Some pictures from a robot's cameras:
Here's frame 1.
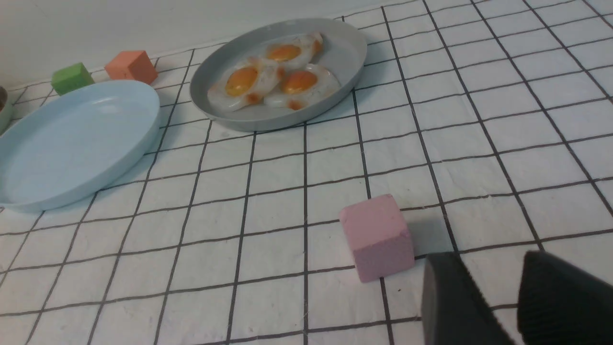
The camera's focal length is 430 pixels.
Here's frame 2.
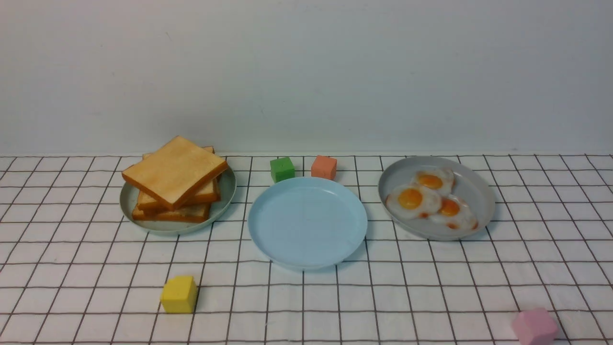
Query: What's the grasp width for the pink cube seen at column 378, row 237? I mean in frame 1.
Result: 1.4 inches
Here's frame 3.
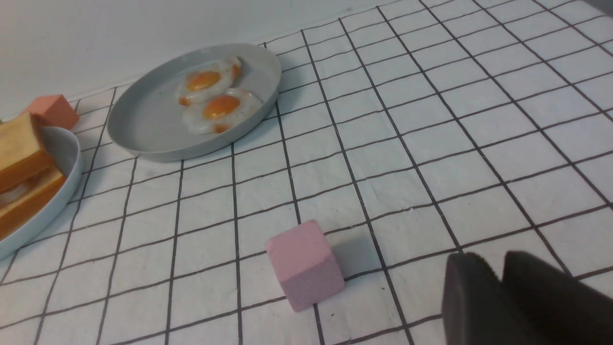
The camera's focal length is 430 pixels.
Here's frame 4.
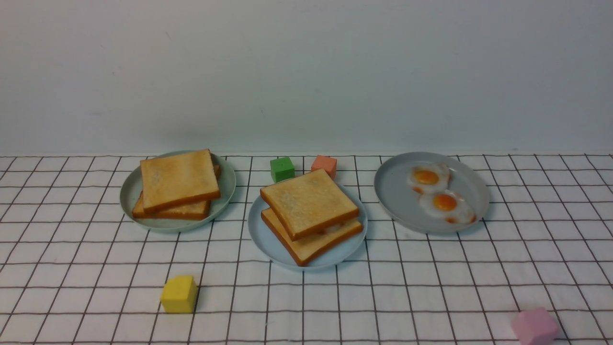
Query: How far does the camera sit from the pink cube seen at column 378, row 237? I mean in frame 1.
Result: 9.6 inches
